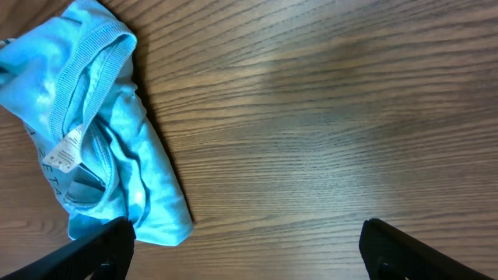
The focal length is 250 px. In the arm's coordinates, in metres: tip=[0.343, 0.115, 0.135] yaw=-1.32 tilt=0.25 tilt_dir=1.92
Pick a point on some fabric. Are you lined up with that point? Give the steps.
Fabric: pixel (68, 88)
Where the gripper would land: (289, 109)
Offset right in the picture: about -0.173 m
Offset up in the picture: about 0.019 m
Picture right, in the arm's axes = (cos(yaw), sin(yaw)) = (cos(-1.32), sin(-1.32)) = (0.248, -0.969)
Picture up, in the arm's axes = (-sin(yaw), cos(yaw)) = (0.969, 0.248)
Move = offset right * picture right + offset up * picture up = -0.173 * (0.248, -0.969) + 0.019 * (0.969, 0.248) = (-0.024, 0.172) m
Target = tip + move = (0.343, 0.115) + (-0.024, 0.172) = (0.319, 0.287) m
Length of the move = sqrt((-0.024)^2 + 0.172^2) = 0.174 m
Lined up (within 0.02 m)? 0.174 >= 0.02, so no
